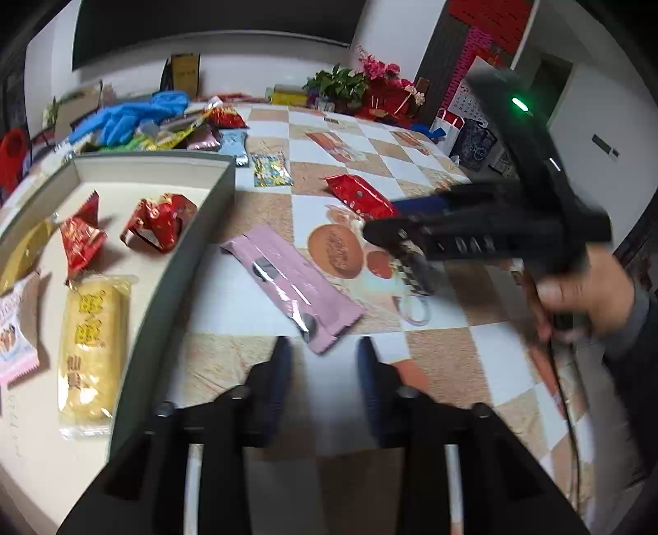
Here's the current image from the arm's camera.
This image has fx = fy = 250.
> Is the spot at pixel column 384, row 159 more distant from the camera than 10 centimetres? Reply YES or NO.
YES.
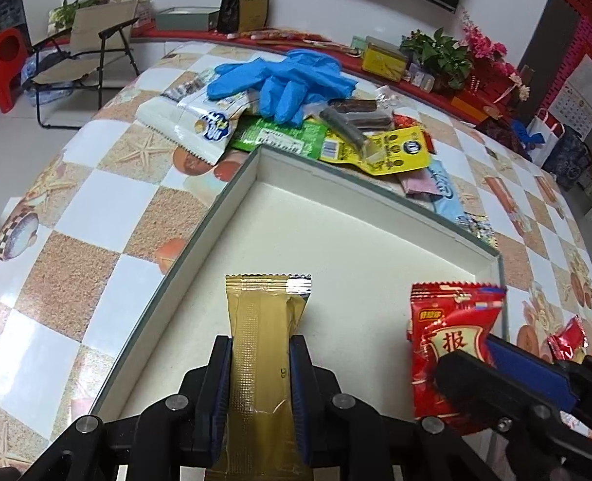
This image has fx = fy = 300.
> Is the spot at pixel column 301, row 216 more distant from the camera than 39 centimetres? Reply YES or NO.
NO.
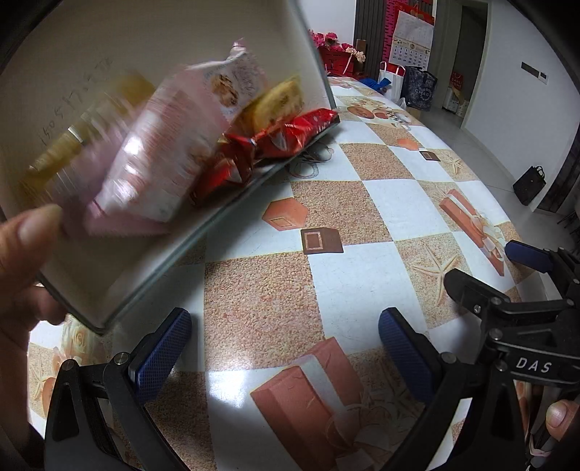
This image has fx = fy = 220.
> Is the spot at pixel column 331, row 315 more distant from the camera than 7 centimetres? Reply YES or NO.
YES.
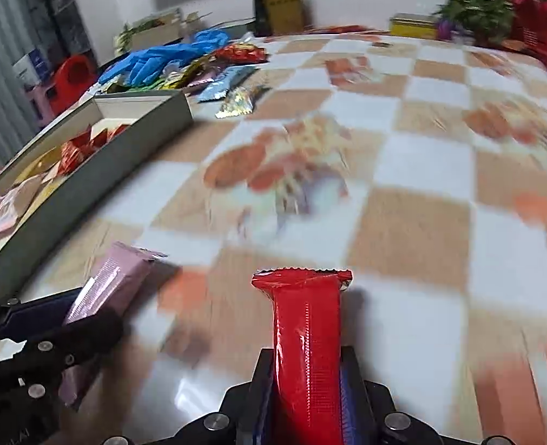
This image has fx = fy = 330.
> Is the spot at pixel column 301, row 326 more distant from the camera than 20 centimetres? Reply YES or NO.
NO.
